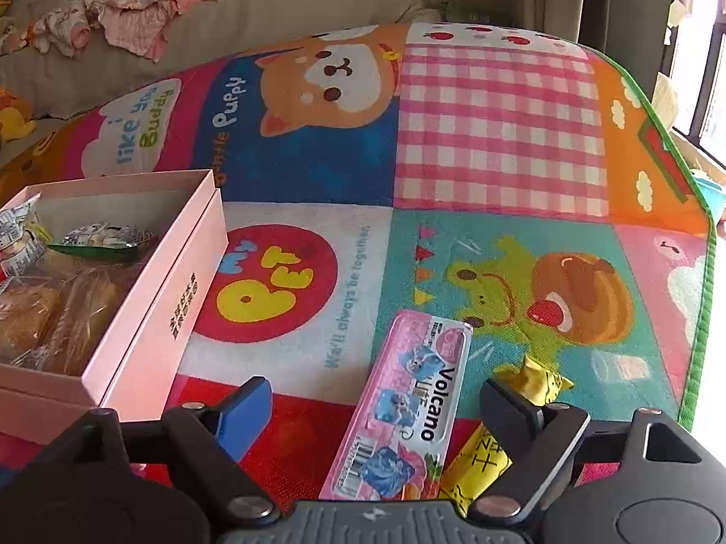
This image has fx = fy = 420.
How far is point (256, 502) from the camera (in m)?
0.057
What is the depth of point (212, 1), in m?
0.863
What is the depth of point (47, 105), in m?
1.031
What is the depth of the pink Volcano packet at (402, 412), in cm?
19.3
